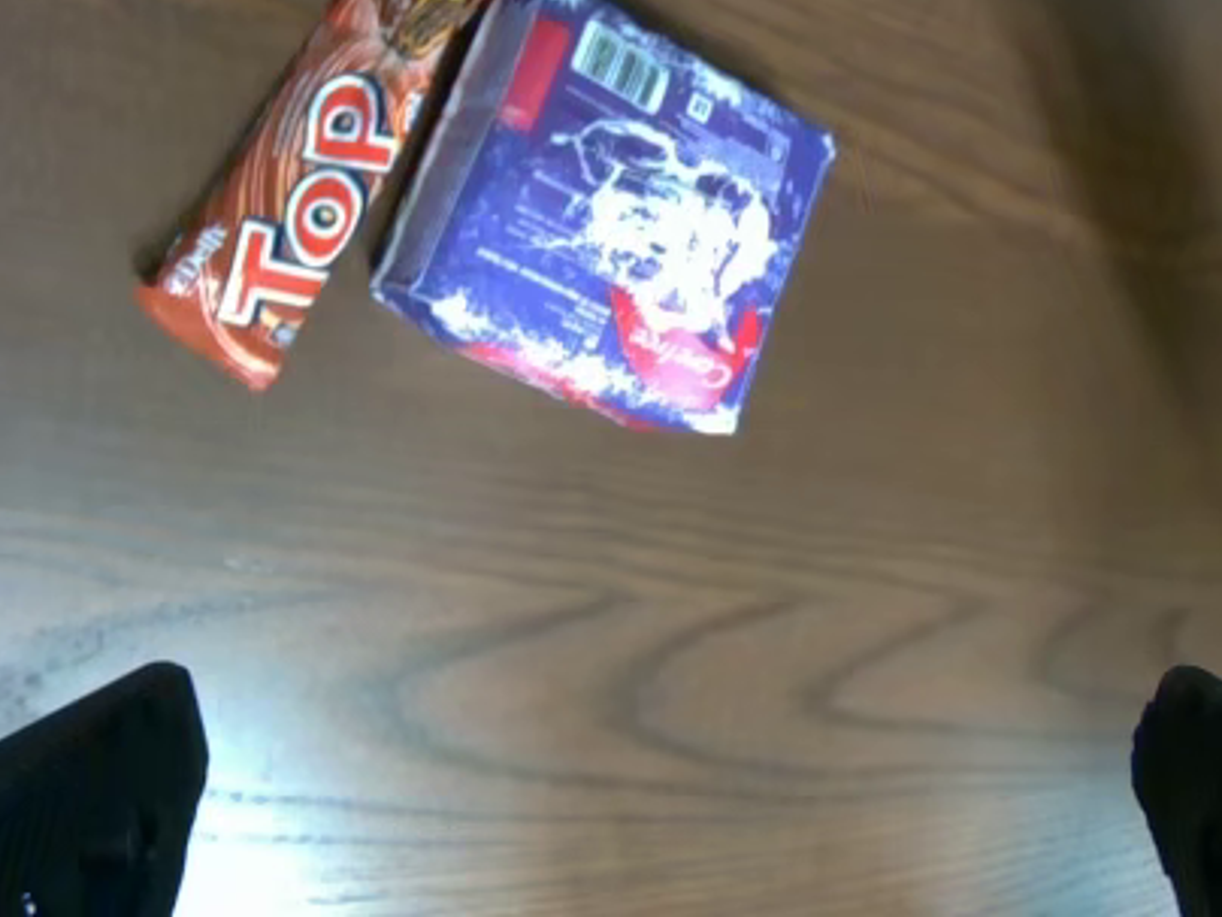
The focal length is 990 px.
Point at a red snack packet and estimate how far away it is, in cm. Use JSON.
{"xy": [231, 292], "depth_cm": 30.2}
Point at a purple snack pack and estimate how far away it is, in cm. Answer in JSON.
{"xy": [609, 204], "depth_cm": 31.8}
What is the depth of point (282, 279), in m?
0.308
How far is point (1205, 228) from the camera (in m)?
0.545
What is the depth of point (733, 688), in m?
0.417
